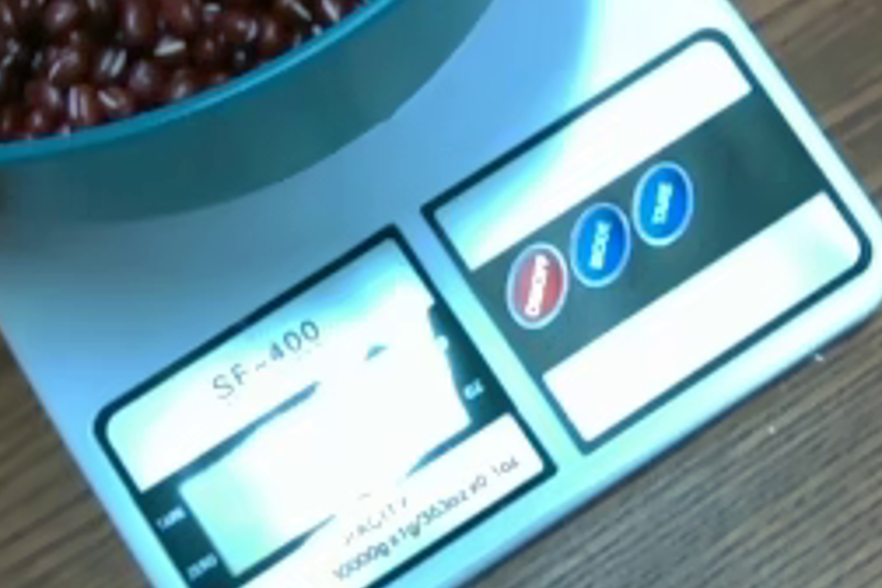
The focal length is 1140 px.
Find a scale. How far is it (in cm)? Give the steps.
Location: (362, 365)
Opposite edges: (84, 475), (761, 52)
Span in the image = sqrt((761 - 84)^2 + (475 - 52)^2) = 798 px
Actual span ≈ 15.1 cm
Distance = focal length * actual span / span in the image = 1140 * 15.1 / 798 = 21.6 cm
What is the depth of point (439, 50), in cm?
16.3
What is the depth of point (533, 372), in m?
0.212
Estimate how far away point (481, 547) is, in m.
0.208
